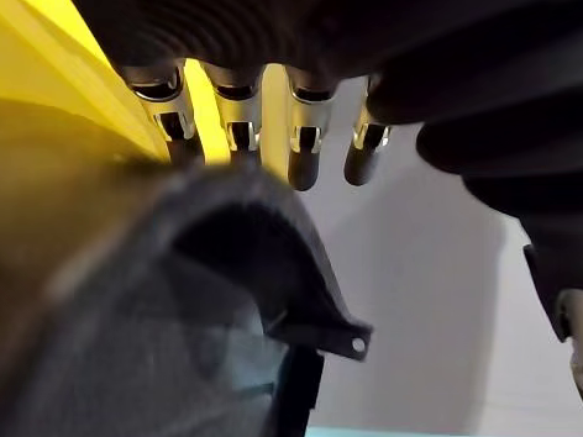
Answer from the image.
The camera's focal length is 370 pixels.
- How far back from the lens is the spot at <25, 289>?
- Depth: 8.0cm.
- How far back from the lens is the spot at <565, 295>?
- Depth: 9.2cm.
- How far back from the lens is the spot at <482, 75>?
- Depth: 7.3cm.
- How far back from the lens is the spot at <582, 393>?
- Depth: 11.9cm.
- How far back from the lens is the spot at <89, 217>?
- Depth: 9.8cm.
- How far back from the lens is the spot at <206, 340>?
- Depth: 11.5cm.
